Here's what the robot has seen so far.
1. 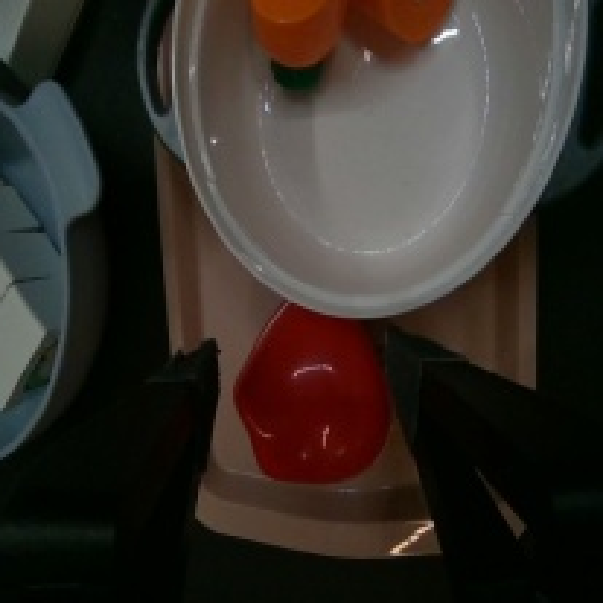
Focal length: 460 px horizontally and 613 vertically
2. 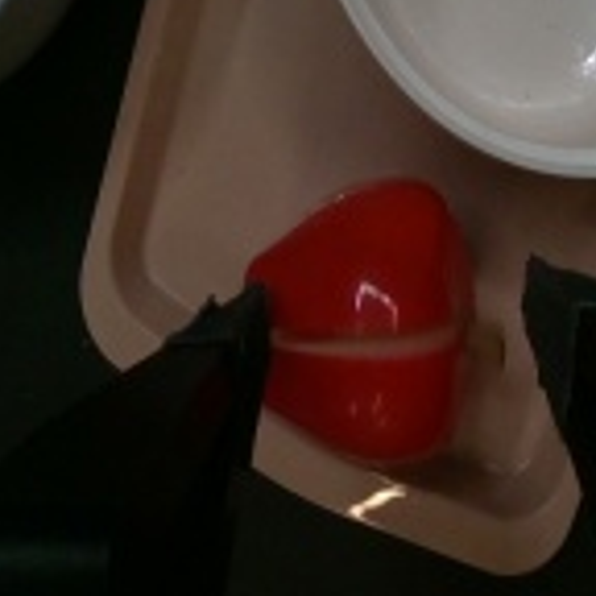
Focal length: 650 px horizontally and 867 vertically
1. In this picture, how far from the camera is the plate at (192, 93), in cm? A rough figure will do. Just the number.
19
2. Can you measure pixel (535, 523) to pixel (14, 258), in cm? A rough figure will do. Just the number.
17
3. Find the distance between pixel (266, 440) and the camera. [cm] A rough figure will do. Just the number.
20
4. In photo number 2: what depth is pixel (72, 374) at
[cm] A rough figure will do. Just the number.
21
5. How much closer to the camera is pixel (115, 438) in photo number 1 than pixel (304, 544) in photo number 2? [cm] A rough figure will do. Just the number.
12
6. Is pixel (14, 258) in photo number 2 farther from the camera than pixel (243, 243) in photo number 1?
Yes
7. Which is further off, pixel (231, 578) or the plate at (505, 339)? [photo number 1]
pixel (231, 578)
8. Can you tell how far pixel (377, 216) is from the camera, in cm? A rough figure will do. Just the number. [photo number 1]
19
